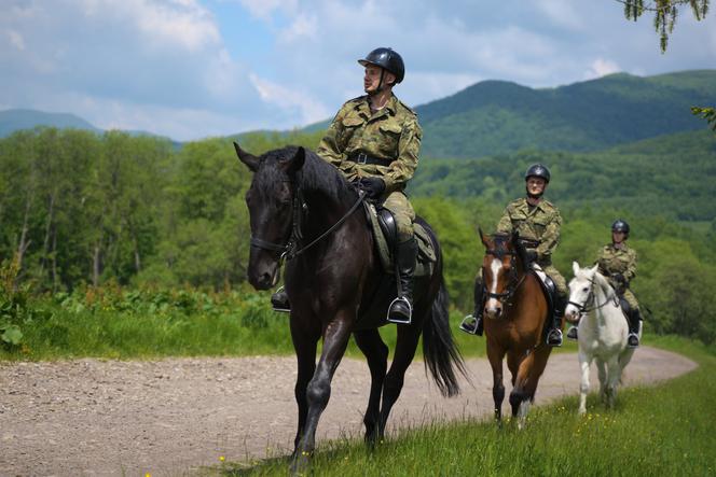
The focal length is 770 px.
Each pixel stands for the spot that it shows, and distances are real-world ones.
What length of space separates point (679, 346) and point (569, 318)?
44.5 m

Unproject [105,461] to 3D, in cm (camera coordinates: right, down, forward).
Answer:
(-208, 183, 632)

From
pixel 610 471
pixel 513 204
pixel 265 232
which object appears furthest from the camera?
pixel 513 204

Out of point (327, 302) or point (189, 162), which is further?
point (189, 162)

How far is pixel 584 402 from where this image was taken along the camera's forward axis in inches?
471

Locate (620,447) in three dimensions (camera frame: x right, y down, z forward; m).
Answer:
(2.72, 2.17, 7.96)

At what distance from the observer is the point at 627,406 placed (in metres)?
12.7

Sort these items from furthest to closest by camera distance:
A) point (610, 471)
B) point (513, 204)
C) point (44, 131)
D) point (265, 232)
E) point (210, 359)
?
1. point (44, 131)
2. point (210, 359)
3. point (513, 204)
4. point (610, 471)
5. point (265, 232)

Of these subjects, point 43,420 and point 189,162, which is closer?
point 43,420

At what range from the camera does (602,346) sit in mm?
13258

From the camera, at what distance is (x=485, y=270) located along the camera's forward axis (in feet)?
31.6

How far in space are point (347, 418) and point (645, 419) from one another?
4291 millimetres

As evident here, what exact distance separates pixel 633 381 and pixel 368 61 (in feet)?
48.1

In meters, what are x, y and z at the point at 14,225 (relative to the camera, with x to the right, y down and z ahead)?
(-29.71, -1.12, 66.56)

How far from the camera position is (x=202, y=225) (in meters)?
67.7

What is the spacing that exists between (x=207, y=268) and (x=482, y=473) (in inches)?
2432

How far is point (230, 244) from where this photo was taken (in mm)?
65062

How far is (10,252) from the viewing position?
213 ft

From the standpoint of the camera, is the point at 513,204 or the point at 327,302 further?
the point at 513,204

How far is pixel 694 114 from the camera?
25.9 feet

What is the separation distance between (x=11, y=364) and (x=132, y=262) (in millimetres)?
66307

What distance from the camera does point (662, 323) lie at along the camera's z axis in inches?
3049

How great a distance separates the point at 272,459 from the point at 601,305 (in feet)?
27.6
